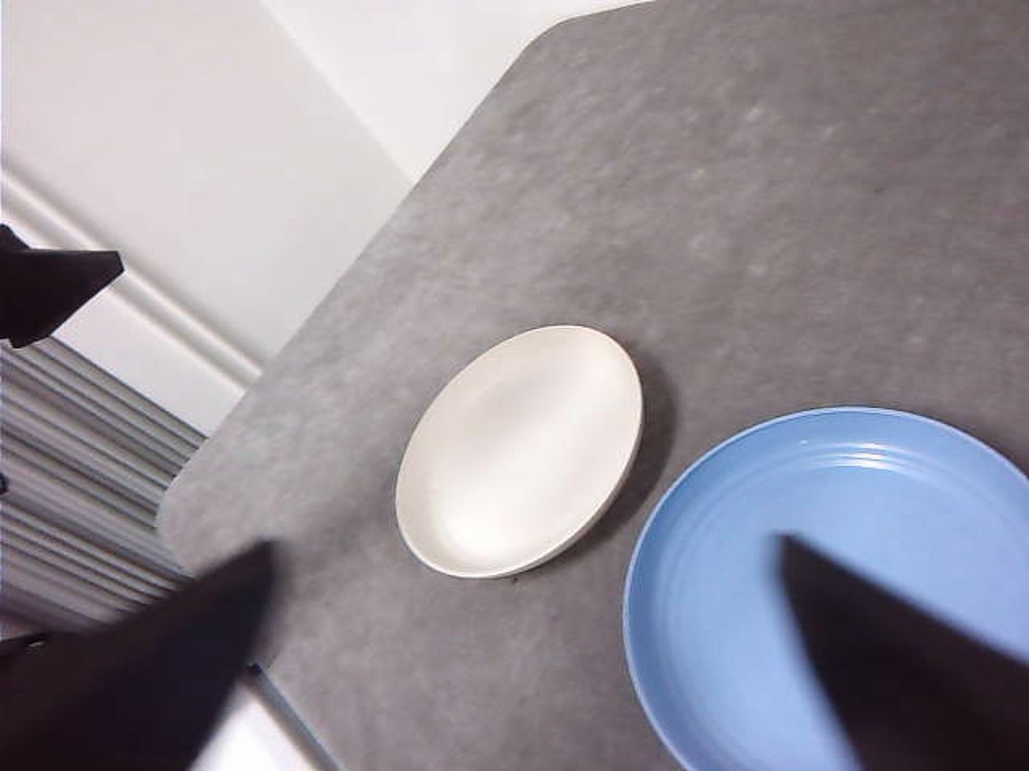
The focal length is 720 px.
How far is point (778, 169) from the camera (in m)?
0.534
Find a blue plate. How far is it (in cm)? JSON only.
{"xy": [881, 522], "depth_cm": 35.0}
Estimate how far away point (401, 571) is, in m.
0.522
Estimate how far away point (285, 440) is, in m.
0.706
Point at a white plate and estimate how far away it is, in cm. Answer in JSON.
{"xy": [520, 448], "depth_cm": 51.5}
